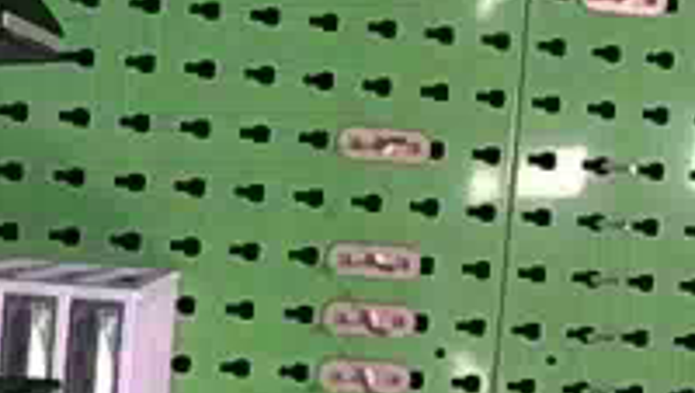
Query: Need depth of the point at x=641, y=304 from the camera. No need to be exact.
Result: 65 centimetres.
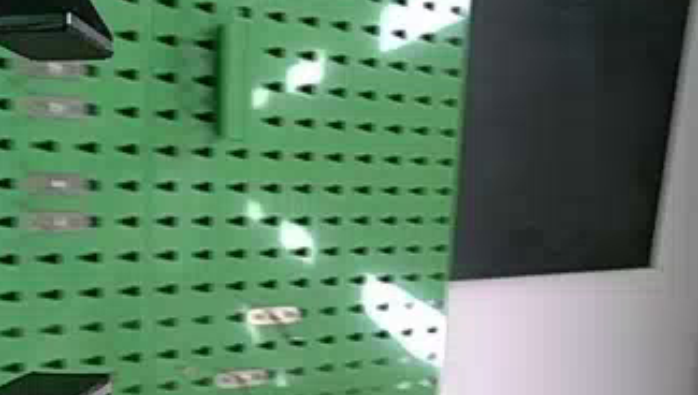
Query: Need depth of the point at x=295, y=22 from the camera. No need to be exact.
Result: 69 centimetres.
